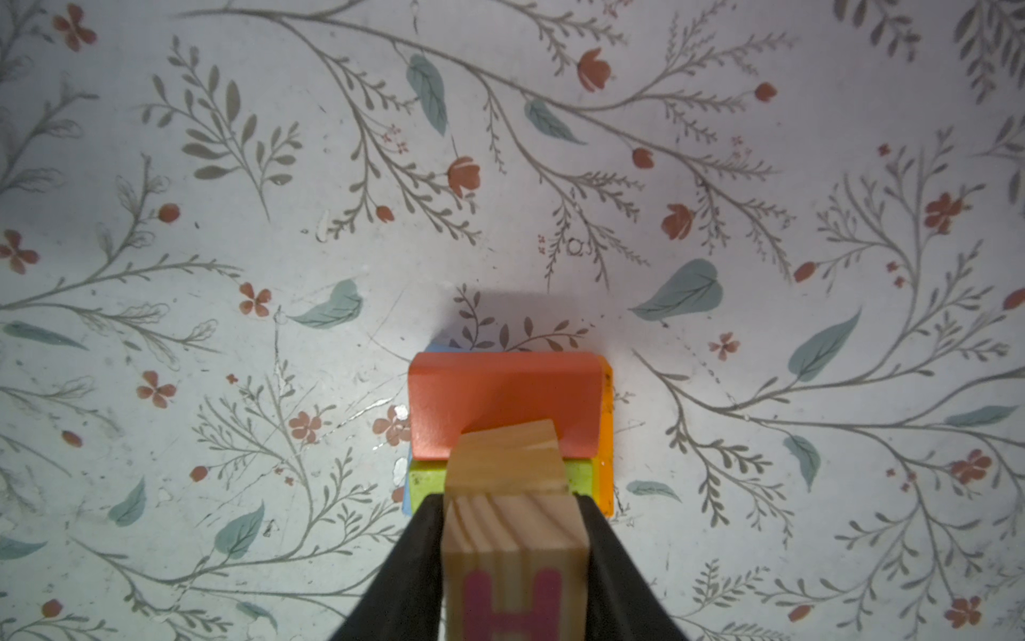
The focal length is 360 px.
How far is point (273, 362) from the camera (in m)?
0.138
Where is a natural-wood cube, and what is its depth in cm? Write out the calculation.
Position in the image: (514, 541)
Endpoints: (443, 567), (586, 567)
Span in the image = 586 − 443 = 143 px
Physical span ≈ 2.7 cm
Distance from the camera = focal length × physical span / span in the image = 360 × 2.7 / 143 = 6.8 cm
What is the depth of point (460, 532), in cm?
7.1
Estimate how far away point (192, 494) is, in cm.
14.9
